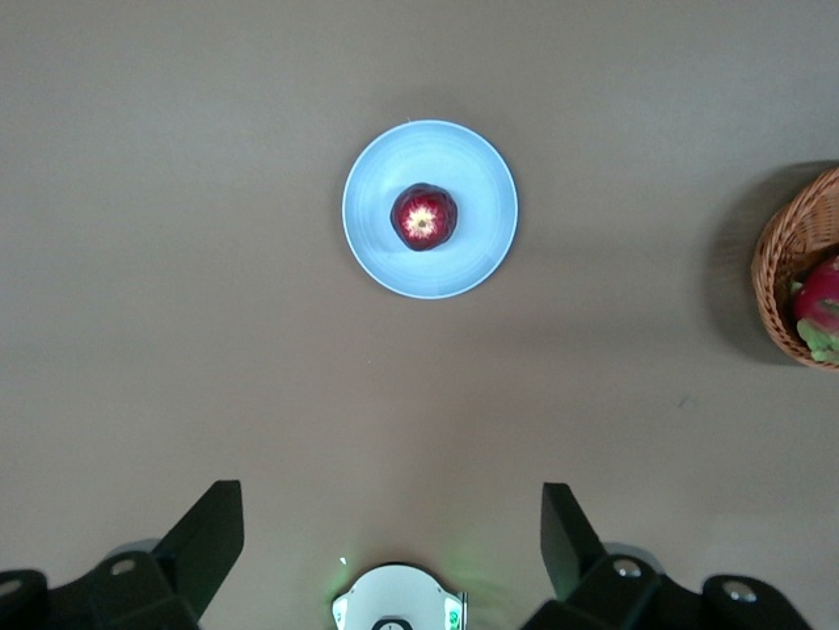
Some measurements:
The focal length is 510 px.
What horizontal-and-vertical displacement aligns the gripper with the apple near [424, 215], in inches?
0.4 to the right / 5.4 up

How far is the apple near [424, 215] in front of your fingers, counting only the direction they point, in inches? Leave out the unit.
14.5

